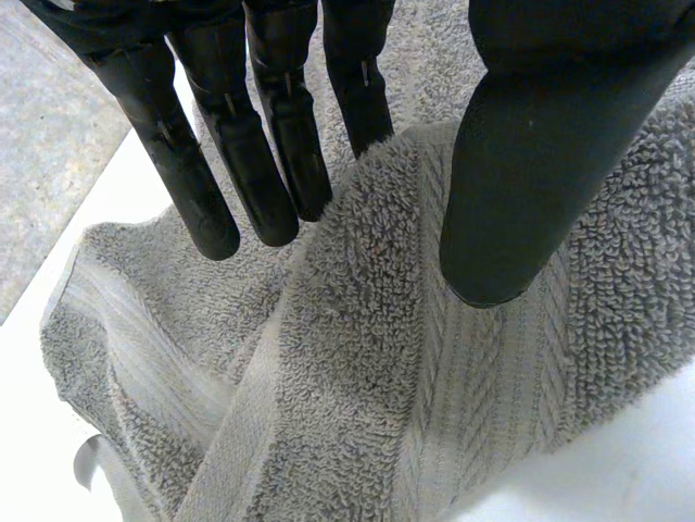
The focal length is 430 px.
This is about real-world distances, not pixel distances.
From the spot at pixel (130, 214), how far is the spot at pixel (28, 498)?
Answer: Around 265 millimetres
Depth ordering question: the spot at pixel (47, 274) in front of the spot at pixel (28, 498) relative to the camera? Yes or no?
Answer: No
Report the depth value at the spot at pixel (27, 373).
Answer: Around 412 millimetres
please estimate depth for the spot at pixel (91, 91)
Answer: Around 555 millimetres
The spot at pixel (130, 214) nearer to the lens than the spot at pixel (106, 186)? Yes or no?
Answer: Yes
